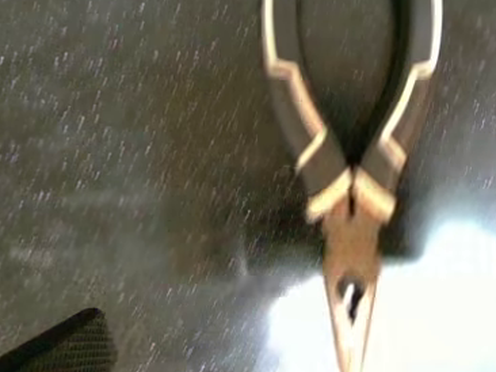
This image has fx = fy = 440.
**The pliers at (x=351, y=190) relative to the end effector axis, up/down, as seen from the wrist camera, in centimetres? No need to be exact.**
up: 1 centimetre

**Is the pliers at (x=351, y=190) still farther away than 9 centimetres along the line the tool tip is pointing?
(A) Yes
(B) No**
B

